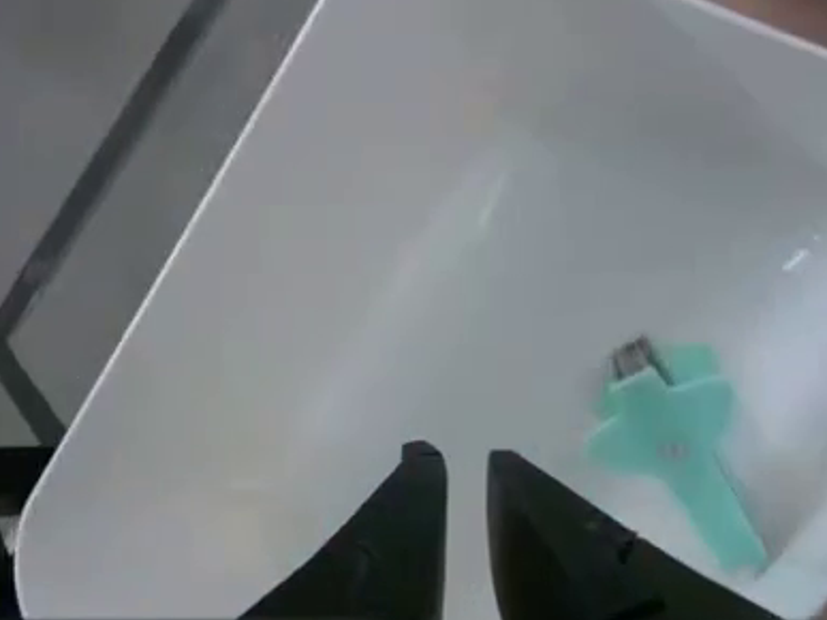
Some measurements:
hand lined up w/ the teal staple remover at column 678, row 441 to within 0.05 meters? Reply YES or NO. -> NO
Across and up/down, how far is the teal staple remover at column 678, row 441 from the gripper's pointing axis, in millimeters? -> 69 millimeters to the right and 35 millimeters down
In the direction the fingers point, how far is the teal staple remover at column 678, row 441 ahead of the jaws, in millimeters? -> Approximately 83 millimeters
